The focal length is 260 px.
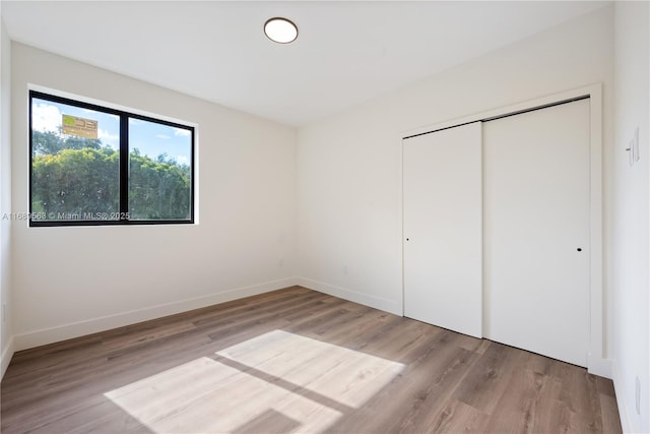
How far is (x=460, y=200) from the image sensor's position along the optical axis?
8.95 ft

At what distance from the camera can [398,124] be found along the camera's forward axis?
324 centimetres

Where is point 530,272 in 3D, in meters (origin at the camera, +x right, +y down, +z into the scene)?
(1.81, 0.49, 2.33)

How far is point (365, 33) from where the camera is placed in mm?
2229

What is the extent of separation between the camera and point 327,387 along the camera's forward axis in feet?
6.11

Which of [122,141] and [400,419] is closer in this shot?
[400,419]

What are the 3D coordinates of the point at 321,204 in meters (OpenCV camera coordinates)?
(-0.06, -0.20, 4.24)

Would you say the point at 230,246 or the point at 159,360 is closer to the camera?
the point at 159,360

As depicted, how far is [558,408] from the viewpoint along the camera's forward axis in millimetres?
1656

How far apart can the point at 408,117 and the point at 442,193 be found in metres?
1.01

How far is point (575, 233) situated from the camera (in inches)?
82.9

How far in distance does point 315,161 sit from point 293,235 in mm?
1326

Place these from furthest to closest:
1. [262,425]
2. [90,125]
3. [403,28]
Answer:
[90,125]
[403,28]
[262,425]

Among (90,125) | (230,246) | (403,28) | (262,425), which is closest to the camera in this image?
(262,425)

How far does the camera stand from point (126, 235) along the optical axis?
9.50 feet

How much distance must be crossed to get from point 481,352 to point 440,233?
3.83 ft

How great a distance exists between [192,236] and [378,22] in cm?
307

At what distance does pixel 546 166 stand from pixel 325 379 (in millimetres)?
2508

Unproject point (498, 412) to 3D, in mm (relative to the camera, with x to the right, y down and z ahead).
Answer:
(1069, 1204, 1629)

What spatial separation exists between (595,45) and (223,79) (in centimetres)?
337

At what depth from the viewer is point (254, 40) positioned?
2.33m

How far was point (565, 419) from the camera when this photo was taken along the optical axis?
157cm
